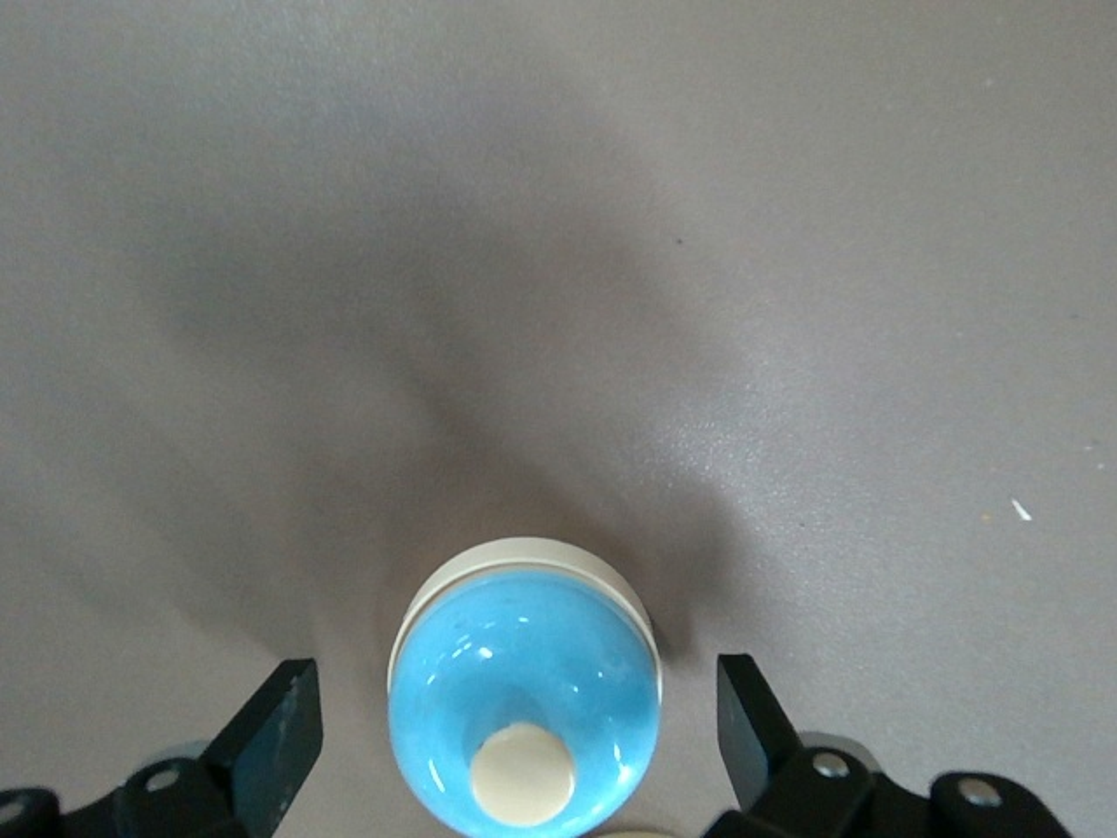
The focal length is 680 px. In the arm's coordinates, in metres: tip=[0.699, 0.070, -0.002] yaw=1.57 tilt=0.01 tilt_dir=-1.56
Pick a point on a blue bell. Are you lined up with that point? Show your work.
Blue bell: at (524, 692)
Where the gripper would land: (518, 667)
Offset right in the picture ≈ 0.005 m
Offset up in the picture ≈ 0.016 m (as if seen from straight overhead; perspective puts the point's pixel below the landing spot)
Picture right, in the arm's axes = (cos(yaw), sin(yaw)) = (cos(1.57), sin(1.57)) = (0.001, 1.000)
Picture up, in the arm's axes = (-sin(yaw), cos(yaw)) = (-1.000, 0.001)
Move = offset right × picture right + offset up × picture up = 0.005 × (0.001, 1.000) + 0.016 × (-1.000, 0.001) = (-0.016, 0.005) m
New position = tip + move = (0.699, 0.070) + (-0.016, 0.005) = (0.683, 0.075) m
Distance to move = √((-0.016)² + 0.005²) = 0.017 m
Lined up (within 0.02 m)? 0.017 < 0.02, so yes
